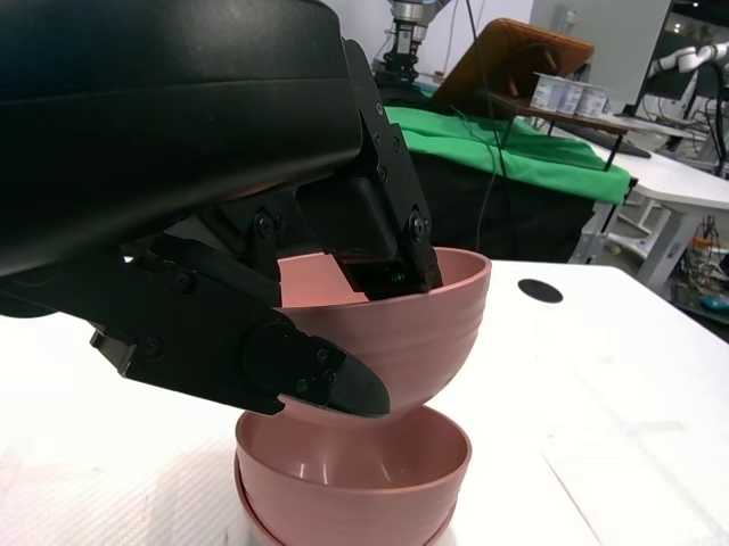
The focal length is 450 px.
Q1. Is the stacked bowls at [354, 471] in front of the point at [363, 213], as seen from the camera? Answer yes or no.
A1. no

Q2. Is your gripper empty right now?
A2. No, a bowl is held in it.

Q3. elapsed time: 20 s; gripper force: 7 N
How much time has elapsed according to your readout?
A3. The elapsed time is 20 s.

Q4. What's the camera depth reading for the green cloth at [513, 154]?
A4. It's about 85.9 cm away.

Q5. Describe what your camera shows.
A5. A black gripper holds a pink bowl by its side above more pink bowls on a white table, with a green cloth, a brown stand and other lab equipment in the background.

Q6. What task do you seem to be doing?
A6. Stacking or unstacking bowls.

Q7. Quick one: depth of the point at [595, 271]?
A7. Maybe 66.5 cm.

Q8. Which of the pink bowl at [399, 330] and the point at [492, 481] is at the front, depth-wise?
A8. The pink bowl at [399, 330], by the look of it.

